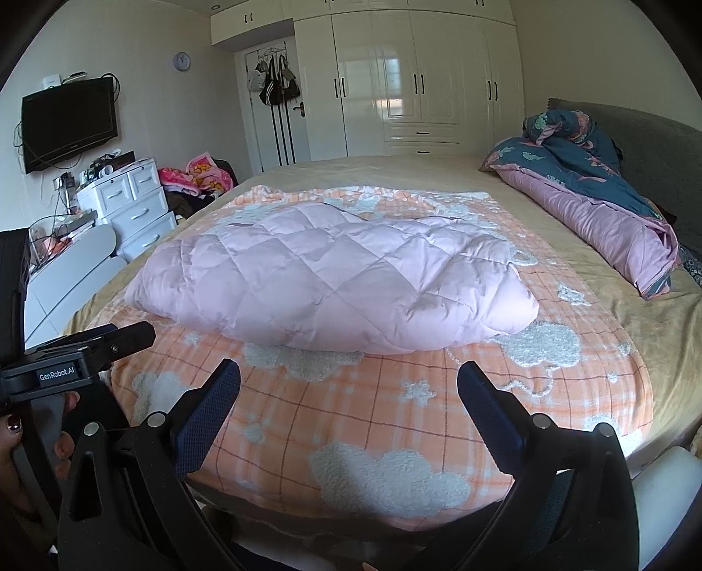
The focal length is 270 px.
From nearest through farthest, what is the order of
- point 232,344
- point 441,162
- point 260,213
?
point 232,344, point 260,213, point 441,162

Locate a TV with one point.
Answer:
(66,123)

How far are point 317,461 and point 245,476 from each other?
8.2cm

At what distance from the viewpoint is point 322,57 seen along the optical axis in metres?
1.964

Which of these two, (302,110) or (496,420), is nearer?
(496,420)

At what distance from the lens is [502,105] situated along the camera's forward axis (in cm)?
198.5

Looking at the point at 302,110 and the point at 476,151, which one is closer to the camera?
the point at 476,151

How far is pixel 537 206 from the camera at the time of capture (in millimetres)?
761

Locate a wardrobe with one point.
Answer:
(413, 84)

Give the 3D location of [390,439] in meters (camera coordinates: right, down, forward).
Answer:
(0.038, 0.142, 0.224)

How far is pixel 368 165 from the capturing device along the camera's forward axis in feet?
4.616

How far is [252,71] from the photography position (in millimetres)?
2412

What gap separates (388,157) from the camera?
1664 mm

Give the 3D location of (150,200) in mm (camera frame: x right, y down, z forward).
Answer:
(-1279, -562, 1316)

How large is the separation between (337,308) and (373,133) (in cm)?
270.0

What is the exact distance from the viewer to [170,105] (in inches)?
62.22

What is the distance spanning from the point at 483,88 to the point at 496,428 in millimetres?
3094

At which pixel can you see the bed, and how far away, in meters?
(307, 410), 0.258 meters

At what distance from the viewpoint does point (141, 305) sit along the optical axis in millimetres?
326
